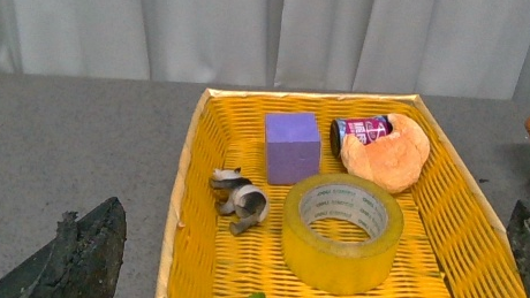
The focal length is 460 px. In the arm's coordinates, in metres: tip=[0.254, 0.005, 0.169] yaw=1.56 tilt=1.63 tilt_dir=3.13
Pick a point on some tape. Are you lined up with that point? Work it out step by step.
Tape: pixel (342, 230)
Going straight down, the gripper lands: below the image
Offset right in the image: about 0.072 m
Offset up in the image: about 0.292 m
Image right, in the arm's axes = (cos(yaw), sin(yaw)) = (cos(1.56), sin(1.56)) = (0.011, 1.000)
Image up, in the arm's axes = (-sin(yaw), cos(yaw)) = (-1.000, 0.011)
Move = offset right * image right + offset up * image up = 0.072 * (0.011, 1.000) + 0.292 * (-1.000, 0.011) = (-0.291, 0.075) m
New position = tip + move = (0.254, 0.005) + (-0.291, 0.075) = (-0.037, 0.080) m
Length of the move = sqrt((-0.291)^2 + 0.075^2) = 0.301 m
Lined up (within 0.02 m)? 0.301 >= 0.02, so no
